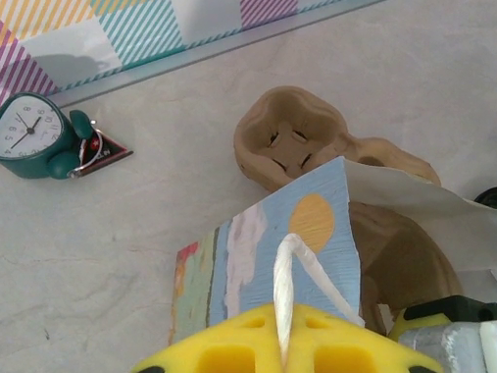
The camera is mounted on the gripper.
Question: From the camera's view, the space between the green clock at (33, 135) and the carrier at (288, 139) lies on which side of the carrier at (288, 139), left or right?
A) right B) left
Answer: B

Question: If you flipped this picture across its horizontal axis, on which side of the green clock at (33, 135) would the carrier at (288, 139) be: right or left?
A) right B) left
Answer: A

